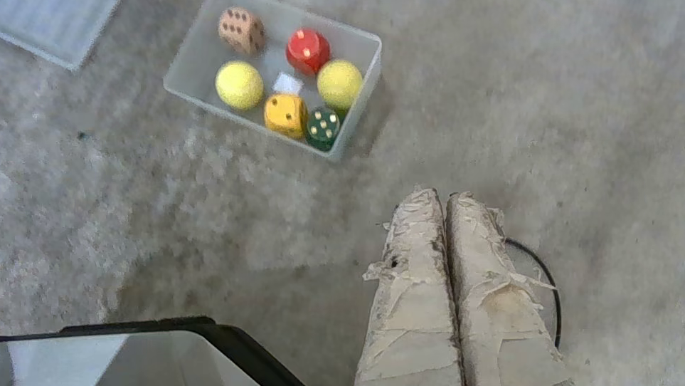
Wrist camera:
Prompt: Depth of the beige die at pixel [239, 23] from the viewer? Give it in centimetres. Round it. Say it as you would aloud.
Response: sixty-six centimetres

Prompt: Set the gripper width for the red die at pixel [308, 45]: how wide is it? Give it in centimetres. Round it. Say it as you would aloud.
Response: six centimetres

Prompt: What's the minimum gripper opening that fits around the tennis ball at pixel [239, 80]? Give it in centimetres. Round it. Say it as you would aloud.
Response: seven centimetres

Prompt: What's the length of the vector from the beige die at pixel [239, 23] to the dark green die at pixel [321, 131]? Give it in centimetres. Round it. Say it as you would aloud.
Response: twenty-one centimetres

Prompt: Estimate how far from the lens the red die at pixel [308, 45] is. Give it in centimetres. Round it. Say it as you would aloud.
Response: sixty-five centimetres

